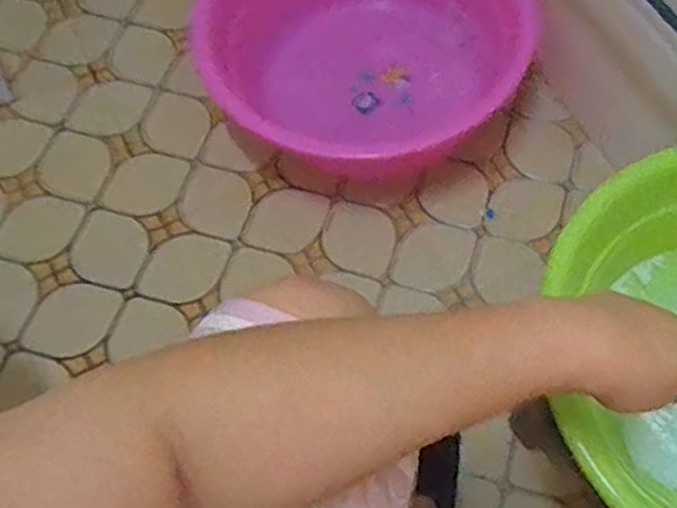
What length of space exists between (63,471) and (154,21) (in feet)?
3.326

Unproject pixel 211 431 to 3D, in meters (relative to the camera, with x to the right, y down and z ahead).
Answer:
(-0.058, 0.083, 0.355)

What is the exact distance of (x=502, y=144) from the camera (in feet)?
3.366

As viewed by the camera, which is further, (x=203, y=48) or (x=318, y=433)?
(x=203, y=48)

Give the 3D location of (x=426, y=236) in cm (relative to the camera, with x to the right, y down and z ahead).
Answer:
(12.2, -2.5, 99.3)

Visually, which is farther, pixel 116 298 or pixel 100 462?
pixel 116 298

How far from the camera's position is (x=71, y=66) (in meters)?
1.155

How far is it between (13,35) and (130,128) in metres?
0.308

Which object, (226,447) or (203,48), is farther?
(203,48)

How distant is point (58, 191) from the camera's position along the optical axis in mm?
1075

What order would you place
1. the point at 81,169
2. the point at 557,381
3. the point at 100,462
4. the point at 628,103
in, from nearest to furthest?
1. the point at 100,462
2. the point at 557,381
3. the point at 628,103
4. the point at 81,169

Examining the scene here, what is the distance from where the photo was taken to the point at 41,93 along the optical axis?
1.134m

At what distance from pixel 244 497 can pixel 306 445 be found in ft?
0.126

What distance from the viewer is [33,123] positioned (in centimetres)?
111.7

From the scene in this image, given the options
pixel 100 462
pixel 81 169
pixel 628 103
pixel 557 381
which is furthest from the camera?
pixel 81 169

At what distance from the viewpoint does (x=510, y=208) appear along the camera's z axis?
982 millimetres

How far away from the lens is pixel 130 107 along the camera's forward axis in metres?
1.114

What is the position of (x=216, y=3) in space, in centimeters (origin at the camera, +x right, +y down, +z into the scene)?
(-16.4, -34.5, 102.4)

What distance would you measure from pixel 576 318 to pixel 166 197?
785 mm

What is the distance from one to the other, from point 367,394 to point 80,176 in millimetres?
827

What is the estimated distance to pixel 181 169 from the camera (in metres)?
1.077

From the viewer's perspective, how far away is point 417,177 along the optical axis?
101.7 cm

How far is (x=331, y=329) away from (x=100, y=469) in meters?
0.126
